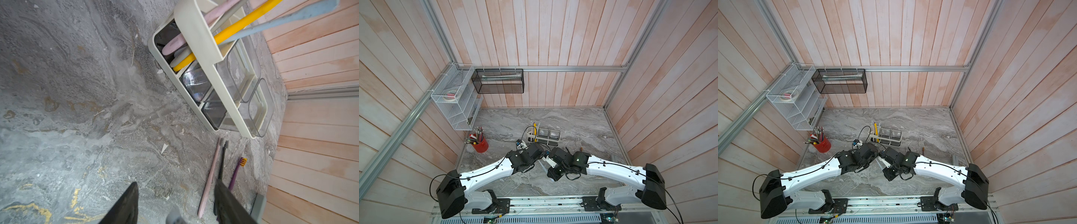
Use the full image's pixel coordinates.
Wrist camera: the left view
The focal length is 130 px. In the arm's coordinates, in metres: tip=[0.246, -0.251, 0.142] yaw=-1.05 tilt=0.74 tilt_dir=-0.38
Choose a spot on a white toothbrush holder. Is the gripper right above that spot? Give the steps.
White toothbrush holder: at (200, 48)
Where the gripper would land: (129, 146)
Offset right in the picture ≈ 0.053 m
Offset up in the picture ≈ 0.118 m
Picture right, in the arm's axes = (cos(yaw), sin(yaw)) = (cos(-1.05), sin(-1.05)) = (0.498, -0.867)
Picture up, in the arm's axes = (-sin(yaw), cos(yaw)) = (0.867, 0.498)
Move = offset right × picture right + offset up × picture up = 0.053 × (0.498, -0.867) + 0.118 × (0.867, 0.498) = (0.129, 0.013) m
Target = tip + move = (0.246, -0.251) + (0.129, 0.013) = (0.375, -0.238) m
Distance to move = √(0.129² + 0.013²) = 0.130 m
Lined up (within 0.02 m)? 0.130 ≥ 0.02, so no
